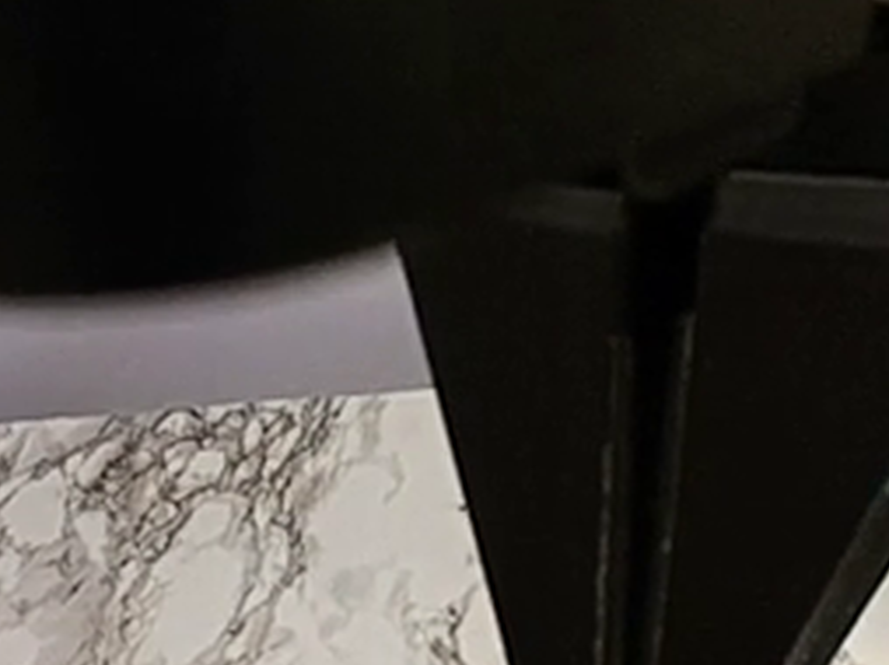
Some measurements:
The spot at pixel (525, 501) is 35.1 cm above the table.
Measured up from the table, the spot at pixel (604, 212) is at 37.4 cm.
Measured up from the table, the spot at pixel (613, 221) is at 37.3 cm.
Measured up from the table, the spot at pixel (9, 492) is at 0.0 cm.
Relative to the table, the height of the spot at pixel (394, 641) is 0.0 cm.
